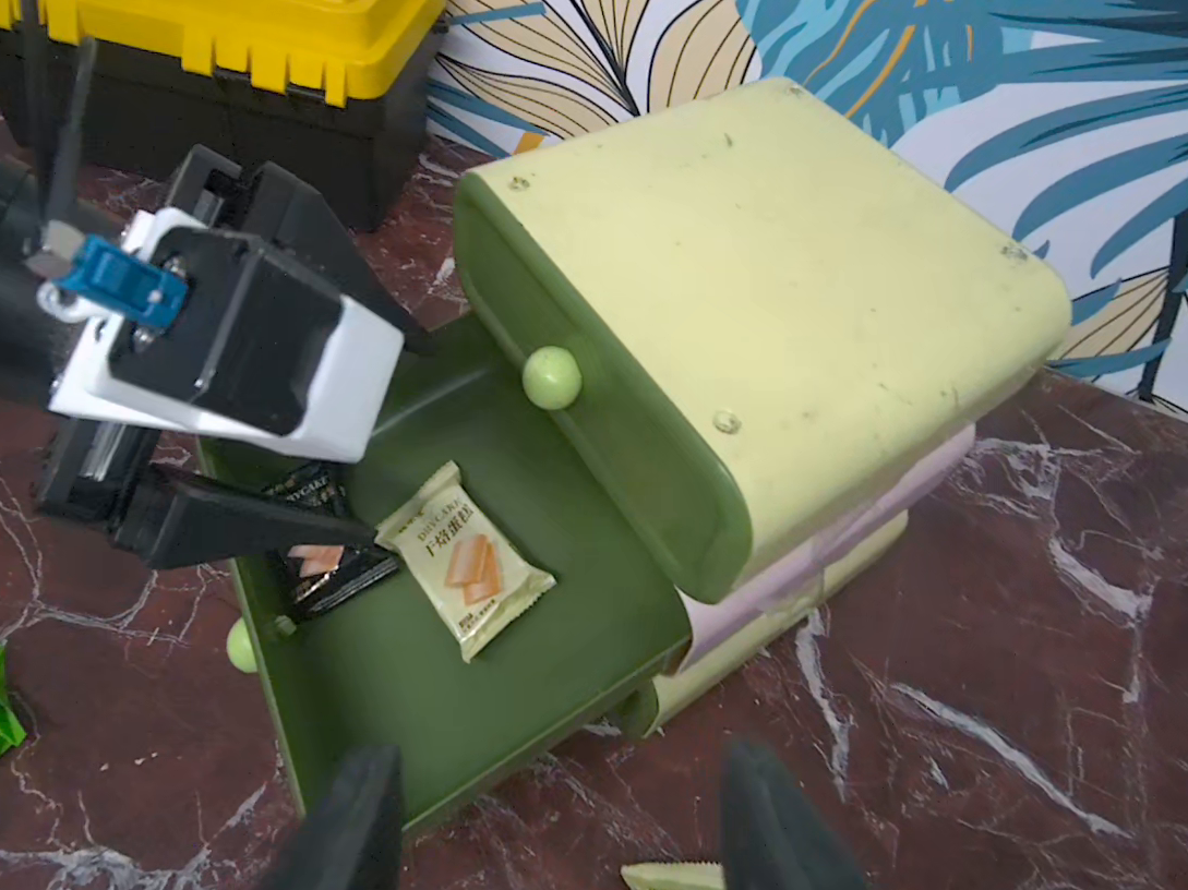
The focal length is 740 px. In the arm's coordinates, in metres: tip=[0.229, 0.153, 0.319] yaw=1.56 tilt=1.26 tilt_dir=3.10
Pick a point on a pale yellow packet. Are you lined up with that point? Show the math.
Pale yellow packet: at (483, 584)
Spot straight below the gripper: below the image
Gap right in the image ≈ -0.012 m
Gap up in the image ≈ 0.146 m
Image right, in the arm's axes = (cos(yaw), sin(yaw)) = (cos(1.56), sin(1.56)) = (0.011, 1.000)
Image up, in the arm's axes = (-sin(yaw), cos(yaw)) = (-1.000, 0.011)
Move = gap right · image right + gap up · image up = -0.012 · (0.011, 1.000) + 0.146 · (-1.000, 0.011) = (-0.146, -0.010) m
Goal = tip + move = (0.229, 0.153) + (-0.146, -0.010) = (0.083, 0.143) m
Length of the move = √((-0.146)² + (-0.010)²) = 0.146 m
Lined up (within 0.02 m)? 0.146 ≥ 0.02, so no
